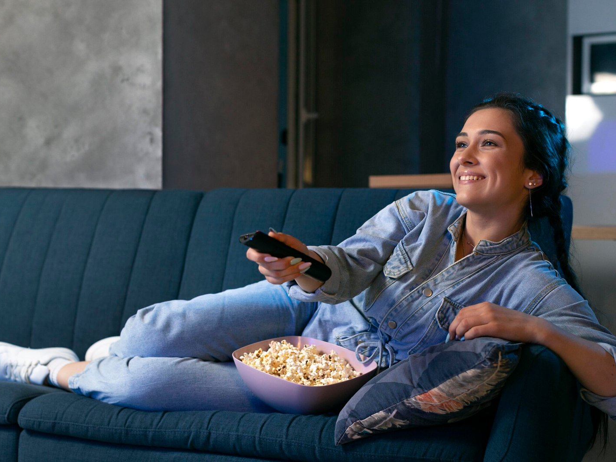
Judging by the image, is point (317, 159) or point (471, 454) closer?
point (471, 454)

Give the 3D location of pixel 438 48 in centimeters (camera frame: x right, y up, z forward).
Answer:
(101, 141, 521)

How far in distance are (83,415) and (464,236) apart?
94 centimetres

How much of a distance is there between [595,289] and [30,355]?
77.3 inches

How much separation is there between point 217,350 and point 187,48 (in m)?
2.03

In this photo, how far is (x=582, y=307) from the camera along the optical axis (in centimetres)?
130

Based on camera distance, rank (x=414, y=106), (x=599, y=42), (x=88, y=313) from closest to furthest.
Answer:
(x=88, y=313) < (x=599, y=42) < (x=414, y=106)

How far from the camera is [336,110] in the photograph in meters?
5.25

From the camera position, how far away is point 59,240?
2.29 metres

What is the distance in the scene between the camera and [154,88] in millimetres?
2995

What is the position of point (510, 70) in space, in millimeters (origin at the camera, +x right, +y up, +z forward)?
(1523, 1210, 5076)

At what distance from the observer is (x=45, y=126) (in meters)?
3.20

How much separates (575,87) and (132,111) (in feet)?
7.91

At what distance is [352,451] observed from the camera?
1228 millimetres

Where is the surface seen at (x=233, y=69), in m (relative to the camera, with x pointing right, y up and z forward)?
(-0.41, 0.90, 3.74)

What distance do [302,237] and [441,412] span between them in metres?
0.90

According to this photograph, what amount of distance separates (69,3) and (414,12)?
8.40ft

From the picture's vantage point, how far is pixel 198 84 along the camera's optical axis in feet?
11.0

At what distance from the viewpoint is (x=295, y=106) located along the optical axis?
4.83 metres

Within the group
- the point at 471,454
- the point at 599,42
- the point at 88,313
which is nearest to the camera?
the point at 471,454

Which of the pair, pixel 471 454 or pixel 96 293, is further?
pixel 96 293

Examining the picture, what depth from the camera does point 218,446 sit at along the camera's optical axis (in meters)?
1.36

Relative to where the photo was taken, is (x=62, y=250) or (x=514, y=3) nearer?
(x=62, y=250)
